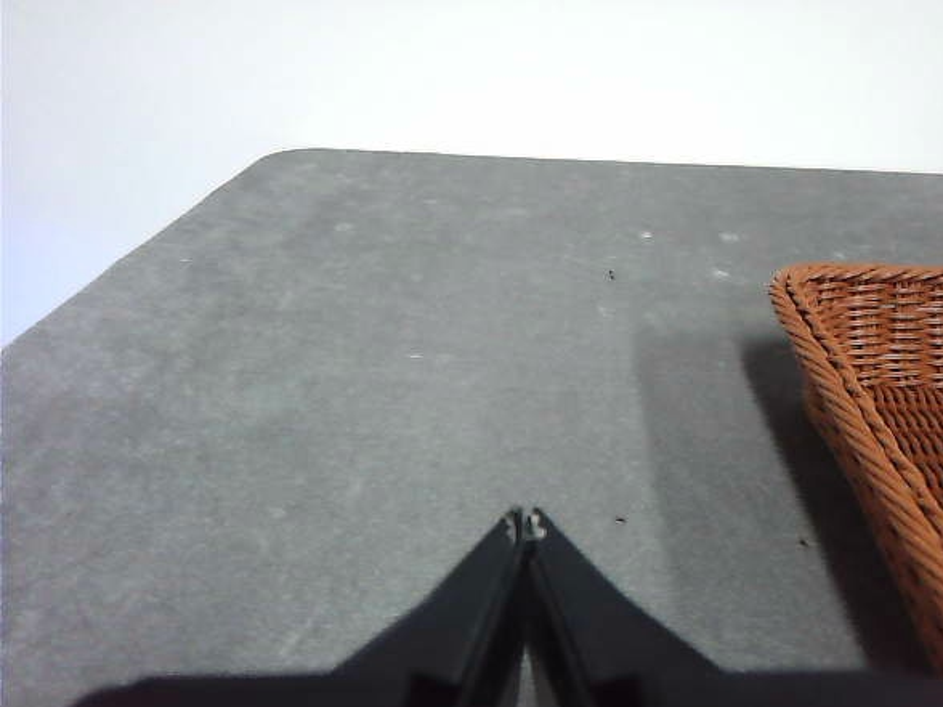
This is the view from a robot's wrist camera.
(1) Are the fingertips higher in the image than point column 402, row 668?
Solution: Yes.
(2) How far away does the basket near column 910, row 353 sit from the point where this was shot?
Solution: Approximately 37.4 centimeters.
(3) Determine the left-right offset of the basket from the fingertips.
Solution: Maybe 19.6 centimeters right.
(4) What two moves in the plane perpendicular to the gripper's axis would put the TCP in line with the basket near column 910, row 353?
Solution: The gripper should go 19.6 centimeters right and 4.4 centimeters down.
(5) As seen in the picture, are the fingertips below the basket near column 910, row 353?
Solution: Yes.
